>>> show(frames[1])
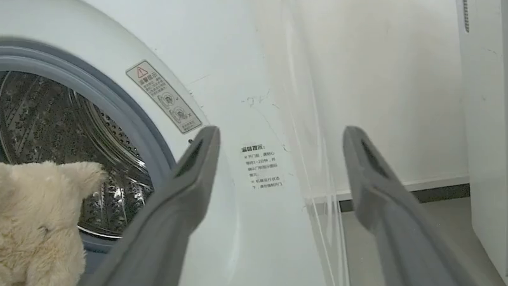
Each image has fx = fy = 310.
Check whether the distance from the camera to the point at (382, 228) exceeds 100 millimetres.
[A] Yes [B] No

[B]

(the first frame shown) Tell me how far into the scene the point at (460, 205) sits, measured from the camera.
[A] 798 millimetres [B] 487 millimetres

[A]

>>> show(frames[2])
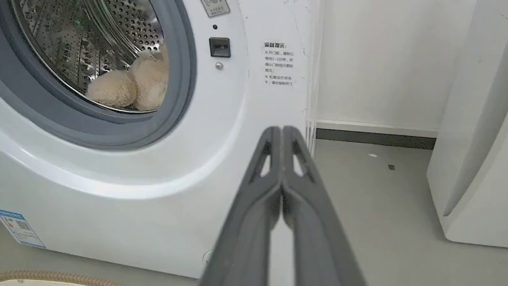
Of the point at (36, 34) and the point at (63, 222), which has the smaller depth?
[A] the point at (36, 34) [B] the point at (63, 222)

[A]

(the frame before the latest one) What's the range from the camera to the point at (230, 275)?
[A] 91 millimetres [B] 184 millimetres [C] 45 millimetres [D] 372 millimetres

[D]

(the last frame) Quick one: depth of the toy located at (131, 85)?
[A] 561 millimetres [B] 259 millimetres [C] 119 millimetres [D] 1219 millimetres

[A]

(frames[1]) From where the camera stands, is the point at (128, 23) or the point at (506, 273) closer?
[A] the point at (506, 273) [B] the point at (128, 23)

[B]

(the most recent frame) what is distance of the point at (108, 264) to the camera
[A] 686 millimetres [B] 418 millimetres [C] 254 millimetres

[A]

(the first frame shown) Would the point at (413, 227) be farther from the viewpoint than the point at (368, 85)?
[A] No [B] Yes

[A]

